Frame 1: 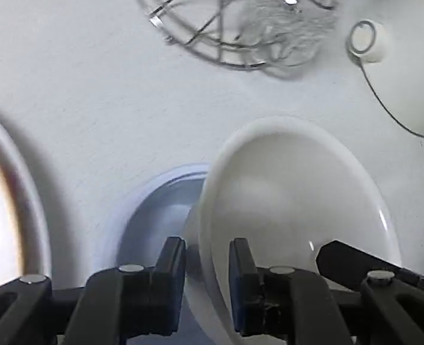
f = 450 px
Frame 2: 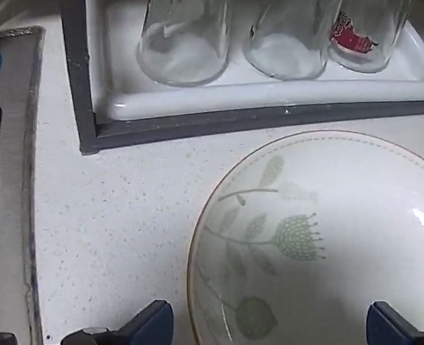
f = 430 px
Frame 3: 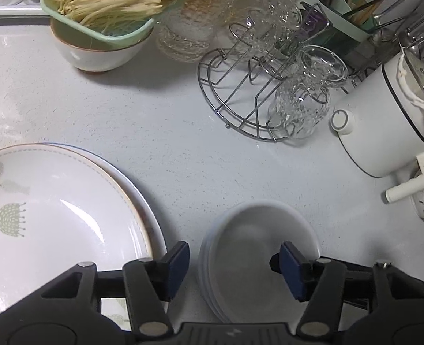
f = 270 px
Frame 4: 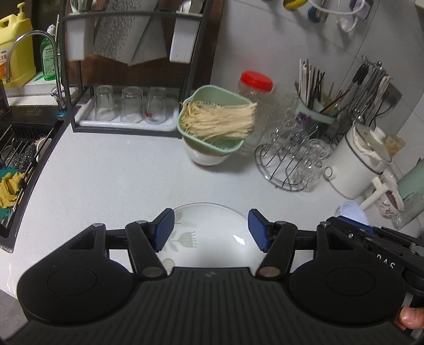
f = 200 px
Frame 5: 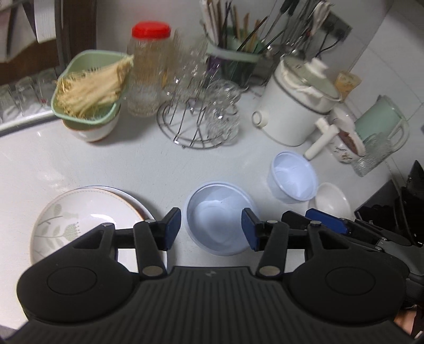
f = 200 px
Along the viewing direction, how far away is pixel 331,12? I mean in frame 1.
Maybe 294 mm.
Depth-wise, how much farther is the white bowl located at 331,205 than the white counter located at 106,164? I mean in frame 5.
My estimate is 81 mm.
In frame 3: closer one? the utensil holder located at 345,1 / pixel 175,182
That would be pixel 175,182.
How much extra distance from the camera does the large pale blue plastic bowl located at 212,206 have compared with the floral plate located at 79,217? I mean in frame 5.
Roughly 95 mm farther from the camera.
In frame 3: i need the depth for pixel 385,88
Roughly 335 mm.
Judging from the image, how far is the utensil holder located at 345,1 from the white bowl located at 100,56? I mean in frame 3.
It's about 392 mm.
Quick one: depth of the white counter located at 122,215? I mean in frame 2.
Roughly 231 mm from the viewpoint.
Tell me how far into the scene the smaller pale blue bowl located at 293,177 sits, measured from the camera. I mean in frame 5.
433 mm, roughly.
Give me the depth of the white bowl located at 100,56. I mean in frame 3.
About 235 mm.
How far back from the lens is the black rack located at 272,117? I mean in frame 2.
The black rack located at 272,117 sits about 274 mm away.
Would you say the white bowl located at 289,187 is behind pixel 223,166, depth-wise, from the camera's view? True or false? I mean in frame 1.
true
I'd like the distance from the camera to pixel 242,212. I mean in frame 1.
191 mm or so.
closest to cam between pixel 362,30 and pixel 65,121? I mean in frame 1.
Pixel 65,121, I think.
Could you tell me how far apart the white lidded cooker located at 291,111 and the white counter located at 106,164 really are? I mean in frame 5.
About 391 mm, straight-line.
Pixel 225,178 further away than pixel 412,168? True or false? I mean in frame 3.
false
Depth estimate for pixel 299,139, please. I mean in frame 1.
Its depth is about 188 mm.
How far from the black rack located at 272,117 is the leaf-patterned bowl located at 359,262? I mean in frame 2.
Around 105 mm, point to point.
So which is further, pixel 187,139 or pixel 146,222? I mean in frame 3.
My answer is pixel 187,139.
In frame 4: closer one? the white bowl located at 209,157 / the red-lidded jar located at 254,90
The white bowl, I think.
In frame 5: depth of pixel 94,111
274 mm.
